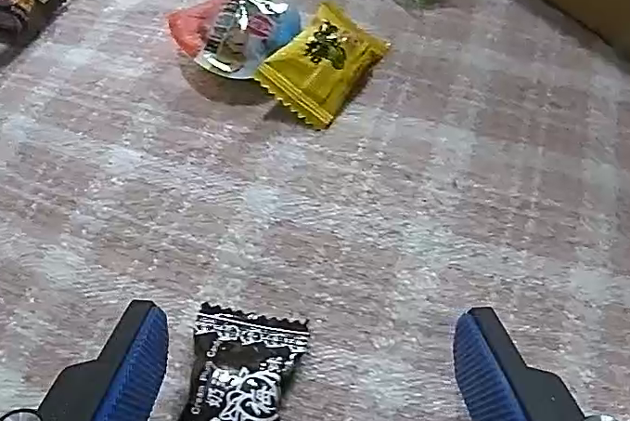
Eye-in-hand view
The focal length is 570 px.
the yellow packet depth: 18 cm
